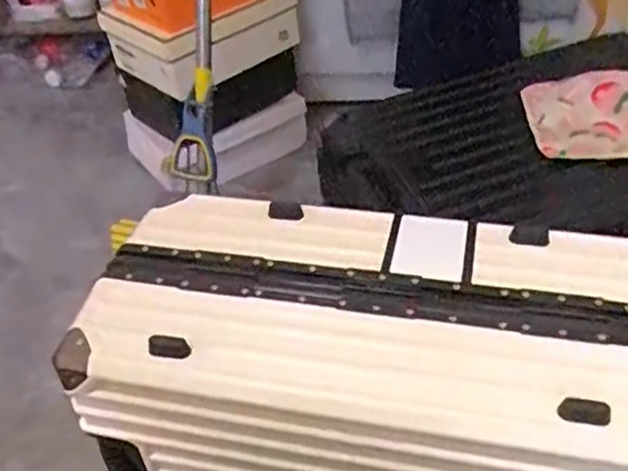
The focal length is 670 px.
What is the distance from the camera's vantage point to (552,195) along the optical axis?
3.176 ft

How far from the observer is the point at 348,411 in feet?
1.887

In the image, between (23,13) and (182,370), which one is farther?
(23,13)

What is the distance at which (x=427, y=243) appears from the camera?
69.2 centimetres

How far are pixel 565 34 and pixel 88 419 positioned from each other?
127.2 centimetres

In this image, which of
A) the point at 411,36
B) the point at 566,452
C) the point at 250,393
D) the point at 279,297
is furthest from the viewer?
the point at 411,36

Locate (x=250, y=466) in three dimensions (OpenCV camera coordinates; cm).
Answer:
(-6.3, 23.0, 66.3)

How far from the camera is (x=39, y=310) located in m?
1.526

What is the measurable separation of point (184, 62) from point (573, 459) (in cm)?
95.5

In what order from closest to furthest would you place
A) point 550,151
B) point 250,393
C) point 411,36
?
1. point 250,393
2. point 550,151
3. point 411,36

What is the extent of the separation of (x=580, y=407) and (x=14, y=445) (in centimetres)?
95.6

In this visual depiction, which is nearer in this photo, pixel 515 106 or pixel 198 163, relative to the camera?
pixel 515 106

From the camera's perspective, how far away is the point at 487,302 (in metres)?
0.629

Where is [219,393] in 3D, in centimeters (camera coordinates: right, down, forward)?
(-8.6, 14.3, 60.3)

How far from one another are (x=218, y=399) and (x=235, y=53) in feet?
2.855

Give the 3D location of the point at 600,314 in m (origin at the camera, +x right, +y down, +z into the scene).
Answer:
(0.262, 0.072, 0.609)

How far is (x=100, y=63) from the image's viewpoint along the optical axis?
1.928m

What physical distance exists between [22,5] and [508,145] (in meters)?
1.411

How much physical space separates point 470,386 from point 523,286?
0.415 ft

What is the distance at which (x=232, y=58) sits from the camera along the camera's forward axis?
131.5 cm

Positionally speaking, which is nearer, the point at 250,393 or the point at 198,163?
the point at 250,393

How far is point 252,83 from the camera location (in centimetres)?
141.6

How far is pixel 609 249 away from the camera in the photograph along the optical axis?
0.677m
